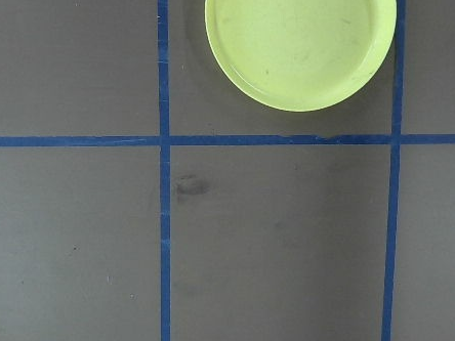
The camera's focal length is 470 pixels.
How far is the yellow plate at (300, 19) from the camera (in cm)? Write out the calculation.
Real size ~ 18.2 cm
Edge pixels: (207, 30), (394, 30)
Size in the image = 394 - 207 = 187 px
Depth = focal length * real size / size in the image = 470 * 18.2 / 187 = 45.7 cm
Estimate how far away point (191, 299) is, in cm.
50.1
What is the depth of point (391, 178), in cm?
49.5
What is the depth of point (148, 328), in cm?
50.2
